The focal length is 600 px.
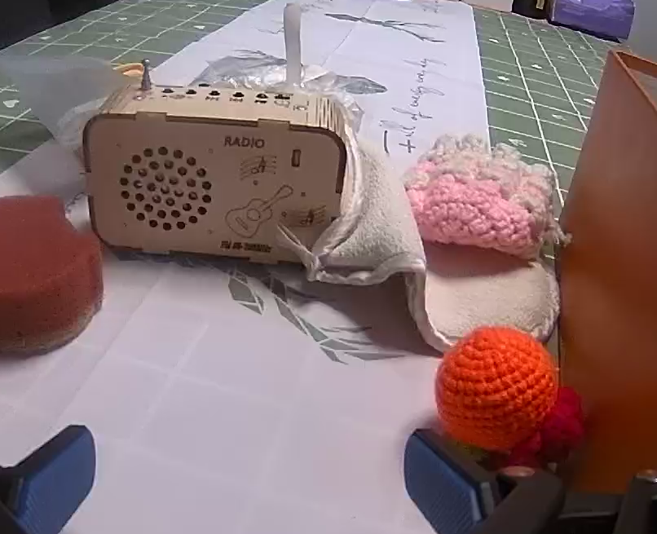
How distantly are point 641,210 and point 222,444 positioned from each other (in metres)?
0.169

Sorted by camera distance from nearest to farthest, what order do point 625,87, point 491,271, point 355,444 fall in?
point 355,444 < point 625,87 < point 491,271

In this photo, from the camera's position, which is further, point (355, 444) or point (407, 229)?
point (407, 229)

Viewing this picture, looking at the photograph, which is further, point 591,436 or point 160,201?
point 160,201

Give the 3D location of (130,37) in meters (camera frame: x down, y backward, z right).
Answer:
(-0.248, -0.597, -0.205)

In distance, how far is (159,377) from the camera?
221 mm

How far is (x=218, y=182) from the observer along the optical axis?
26.0 centimetres

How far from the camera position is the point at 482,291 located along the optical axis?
0.901 feet

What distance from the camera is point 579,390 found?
0.220 meters

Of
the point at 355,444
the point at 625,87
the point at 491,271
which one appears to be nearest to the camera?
the point at 355,444

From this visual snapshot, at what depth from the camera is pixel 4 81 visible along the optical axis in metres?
0.467

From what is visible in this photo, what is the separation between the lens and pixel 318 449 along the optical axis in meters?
0.204

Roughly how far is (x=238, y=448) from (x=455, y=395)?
0.245 feet

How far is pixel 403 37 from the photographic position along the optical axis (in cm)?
69.3

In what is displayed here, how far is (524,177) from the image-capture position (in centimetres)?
31.9

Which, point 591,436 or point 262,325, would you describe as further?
point 262,325

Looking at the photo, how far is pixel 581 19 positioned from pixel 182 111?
95.4cm

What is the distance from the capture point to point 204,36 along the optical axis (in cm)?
61.9

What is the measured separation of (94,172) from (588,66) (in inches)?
27.93

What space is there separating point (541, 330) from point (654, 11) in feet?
3.429

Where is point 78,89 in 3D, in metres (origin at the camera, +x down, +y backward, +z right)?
(-0.105, -0.323, -0.142)

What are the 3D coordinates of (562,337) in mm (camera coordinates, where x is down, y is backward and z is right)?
(32, -270, 110)
